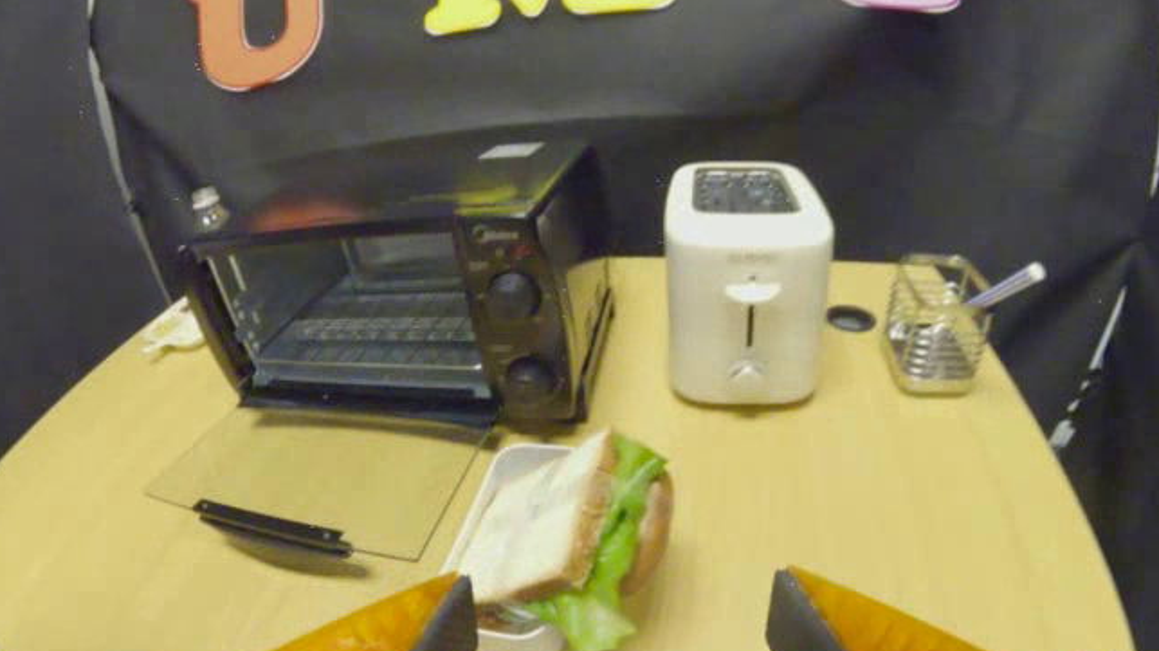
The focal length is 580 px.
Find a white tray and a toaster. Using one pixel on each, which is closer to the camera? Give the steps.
White tray: at (529, 646), depth ≈ 25.4 cm
Toaster: at (745, 217), depth ≈ 38.3 cm
Comparison: 25.4 < 38.3
Closer to the camera: white tray
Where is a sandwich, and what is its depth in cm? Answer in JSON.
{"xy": [552, 574], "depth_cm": 22.4}
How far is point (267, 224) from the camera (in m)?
0.38
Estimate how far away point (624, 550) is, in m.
0.24
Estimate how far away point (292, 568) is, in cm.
32.2
